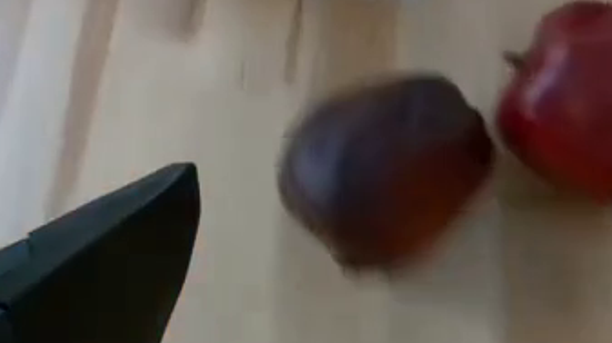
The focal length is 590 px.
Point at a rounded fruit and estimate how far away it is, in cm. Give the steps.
Location: (384, 169)
Endpoints: (314, 235), (458, 91)
Apparent span = √((458 − 314)² + (235 − 91)²) = 204 px
Physical span ≈ 7.0 cm
Depth = focal length × physical span / apparent span = 590 × 7.0 / 204 = 20.2 cm
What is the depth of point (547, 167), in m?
0.20
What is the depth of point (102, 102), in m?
0.27
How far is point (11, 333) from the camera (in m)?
0.06
